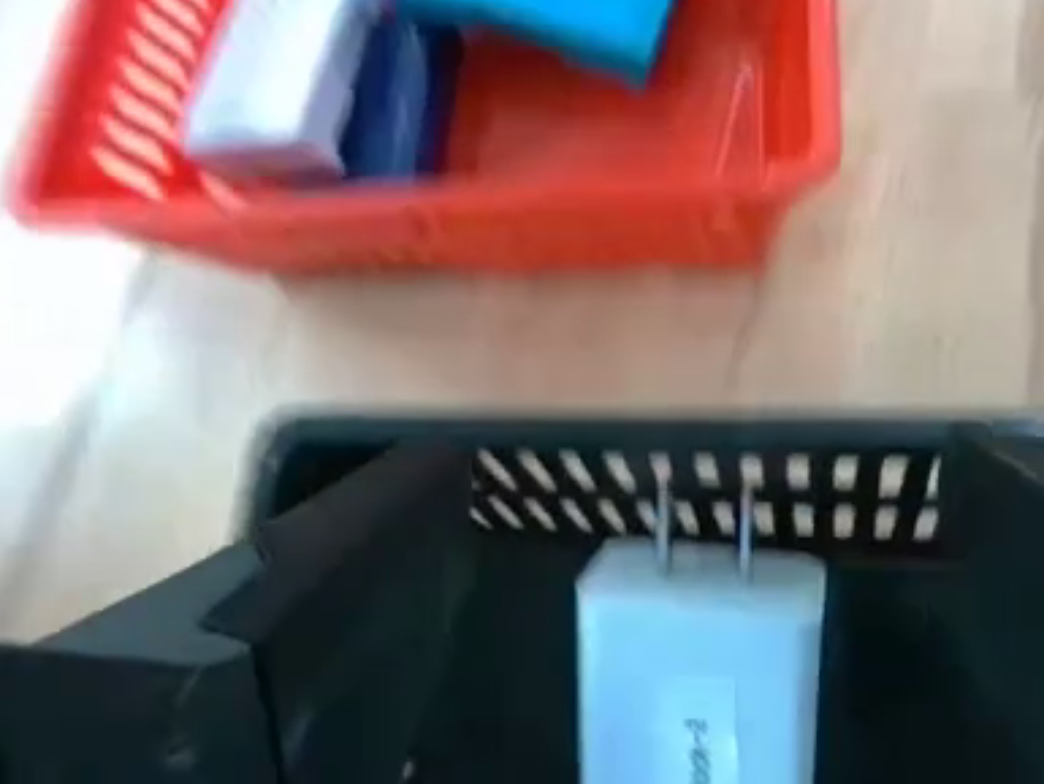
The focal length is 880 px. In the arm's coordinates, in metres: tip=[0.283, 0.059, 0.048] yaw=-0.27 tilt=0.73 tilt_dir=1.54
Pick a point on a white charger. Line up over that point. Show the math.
White charger: pixel (698, 649)
Spot straight below the gripper: (735, 488)
Gap right in the image ≈ -0.007 m
Gap up in the image ≈ -0.023 m
Image right, in the arm's axes = (cos(yaw), sin(yaw)) = (cos(-0.27), sin(-0.27)) = (0.964, -0.267)
Image up, in the arm's axes = (-sin(yaw), cos(yaw)) = (0.267, 0.964)
Move = gap right × image right + gap up × image up = -0.007 × (0.964, -0.267) + (-0.023) × (0.267, 0.964) = (-0.013, -0.020) m
Goal = tip + move = (0.283, 0.059) + (-0.013, -0.020) = (0.270, 0.039) m
Length of the move = √((-0.013)² + (-0.020)²) = 0.024 m
Already lined up (within 0.02 m)? 0.024 ≥ 0.02, so no
